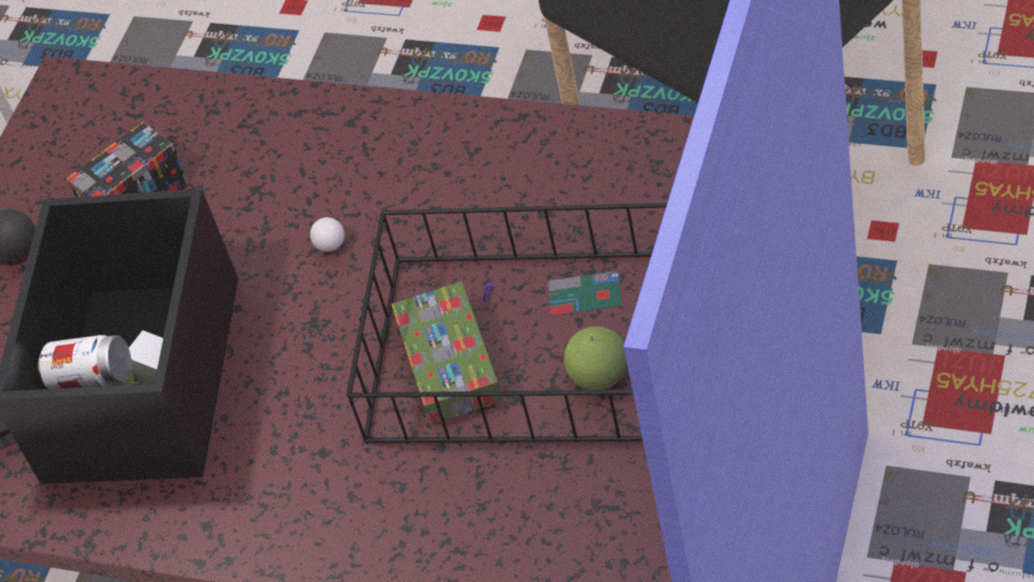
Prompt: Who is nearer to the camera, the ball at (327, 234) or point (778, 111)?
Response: point (778, 111)

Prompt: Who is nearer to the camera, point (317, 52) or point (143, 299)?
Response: point (143, 299)

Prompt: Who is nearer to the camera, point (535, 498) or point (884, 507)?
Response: point (535, 498)

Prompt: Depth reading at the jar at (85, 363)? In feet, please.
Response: 8.3 ft

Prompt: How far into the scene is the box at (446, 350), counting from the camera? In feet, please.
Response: 8.5 ft

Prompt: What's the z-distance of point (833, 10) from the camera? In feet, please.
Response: 8.5 ft

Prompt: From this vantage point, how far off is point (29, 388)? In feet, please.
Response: 8.4 ft

